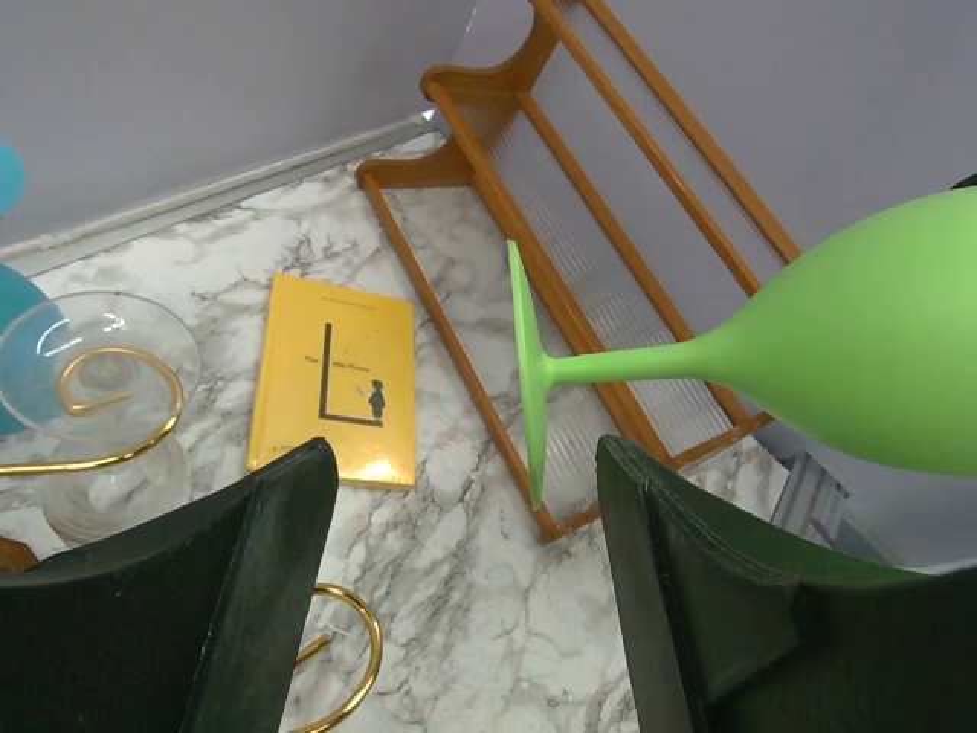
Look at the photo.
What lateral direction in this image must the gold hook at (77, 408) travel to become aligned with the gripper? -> right
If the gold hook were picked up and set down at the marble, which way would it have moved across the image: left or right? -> right
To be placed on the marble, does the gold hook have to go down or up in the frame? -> down
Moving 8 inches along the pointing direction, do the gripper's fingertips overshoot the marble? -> yes
